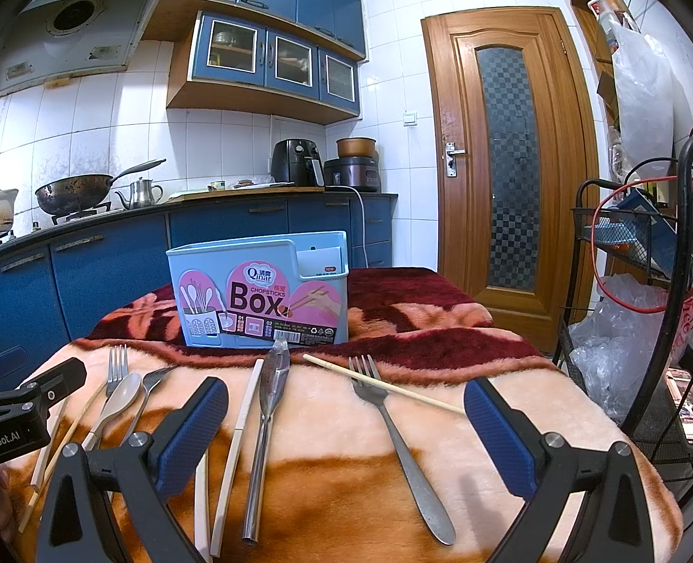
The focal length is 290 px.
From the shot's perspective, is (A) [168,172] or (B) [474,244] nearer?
(A) [168,172]

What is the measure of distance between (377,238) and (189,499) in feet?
4.944

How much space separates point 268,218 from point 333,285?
806mm

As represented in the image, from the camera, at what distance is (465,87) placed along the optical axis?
43.76 inches

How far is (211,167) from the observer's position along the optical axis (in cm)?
124.2

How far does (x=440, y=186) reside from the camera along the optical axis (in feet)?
4.494

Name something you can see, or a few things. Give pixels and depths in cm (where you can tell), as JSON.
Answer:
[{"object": "metal knife", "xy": [269, 393], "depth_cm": 19.3}, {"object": "wooden door", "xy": [508, 160], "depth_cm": 112.7}, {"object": "black wire rack", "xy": [648, 263]}, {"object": "thin chopstick", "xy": [381, 384], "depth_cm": 20.2}, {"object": "pale chopstick", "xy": [241, 426], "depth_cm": 15.7}, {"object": "fork", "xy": [391, 422], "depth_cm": 16.5}]

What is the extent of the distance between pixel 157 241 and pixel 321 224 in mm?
687

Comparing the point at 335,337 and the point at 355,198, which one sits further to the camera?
the point at 355,198

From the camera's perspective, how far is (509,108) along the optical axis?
1040 millimetres

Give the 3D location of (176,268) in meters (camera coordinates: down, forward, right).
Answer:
(-0.016, 0.260, -0.176)

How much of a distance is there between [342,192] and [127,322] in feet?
3.566

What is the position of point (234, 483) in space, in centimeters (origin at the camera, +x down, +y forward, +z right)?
(10.7, 11.7, -6.1)

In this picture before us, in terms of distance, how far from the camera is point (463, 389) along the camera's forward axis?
0.193 meters

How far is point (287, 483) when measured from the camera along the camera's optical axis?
121 millimetres

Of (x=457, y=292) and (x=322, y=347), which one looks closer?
(x=322, y=347)

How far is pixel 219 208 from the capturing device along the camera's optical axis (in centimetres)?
83.2

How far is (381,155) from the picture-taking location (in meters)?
1.605
